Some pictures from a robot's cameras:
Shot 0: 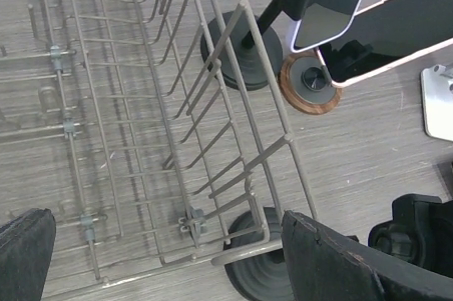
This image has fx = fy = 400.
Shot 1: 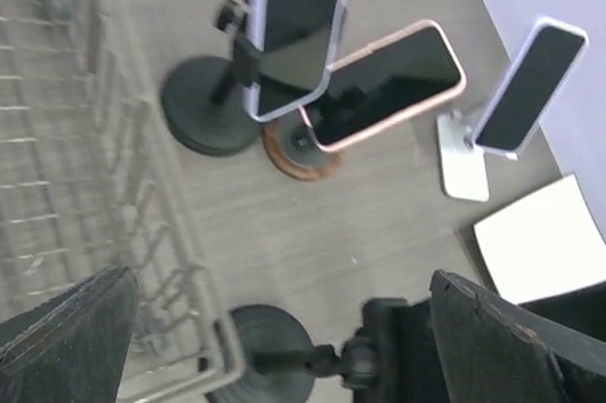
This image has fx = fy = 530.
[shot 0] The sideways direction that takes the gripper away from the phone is left.
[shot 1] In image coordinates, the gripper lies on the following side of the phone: left.
